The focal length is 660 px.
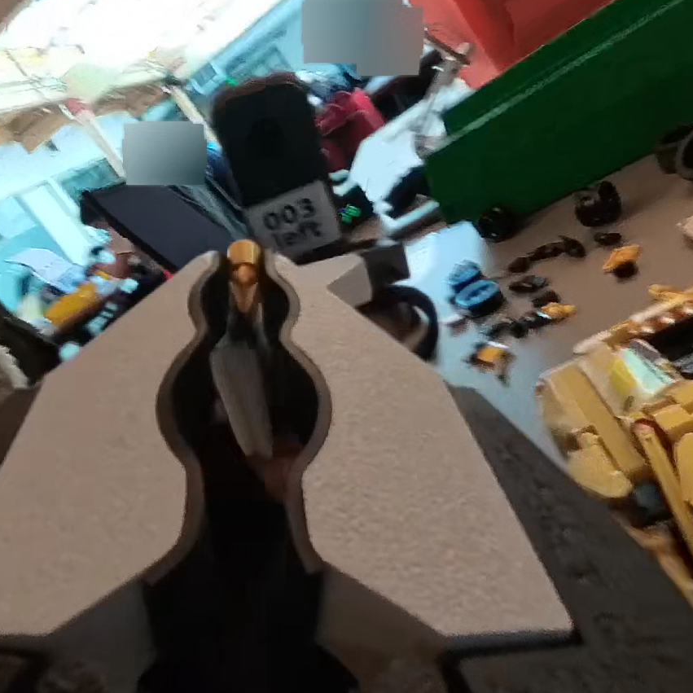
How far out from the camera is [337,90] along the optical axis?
415.8cm

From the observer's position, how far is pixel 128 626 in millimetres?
66

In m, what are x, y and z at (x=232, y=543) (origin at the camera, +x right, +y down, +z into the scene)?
(-0.072, 0.113, 0.380)

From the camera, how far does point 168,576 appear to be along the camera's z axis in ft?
0.22

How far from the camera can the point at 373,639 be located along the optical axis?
6.9cm

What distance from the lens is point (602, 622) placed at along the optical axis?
70mm

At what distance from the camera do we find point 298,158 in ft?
0.96

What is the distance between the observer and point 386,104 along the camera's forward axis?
3607mm

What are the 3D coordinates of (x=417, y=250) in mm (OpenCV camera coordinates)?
(67, -113, 757)

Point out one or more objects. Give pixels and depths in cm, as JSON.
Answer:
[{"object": "green bin", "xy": [612, 115], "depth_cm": 58.4}]

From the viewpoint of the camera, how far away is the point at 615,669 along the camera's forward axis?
66 mm
